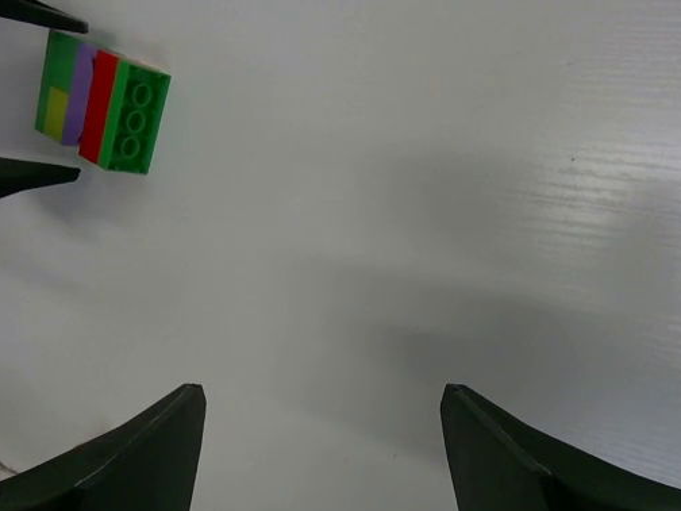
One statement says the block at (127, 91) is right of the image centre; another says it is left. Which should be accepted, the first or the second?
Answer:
the second
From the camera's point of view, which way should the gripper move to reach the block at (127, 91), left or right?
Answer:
left
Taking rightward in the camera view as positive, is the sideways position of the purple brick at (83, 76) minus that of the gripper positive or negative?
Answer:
negative
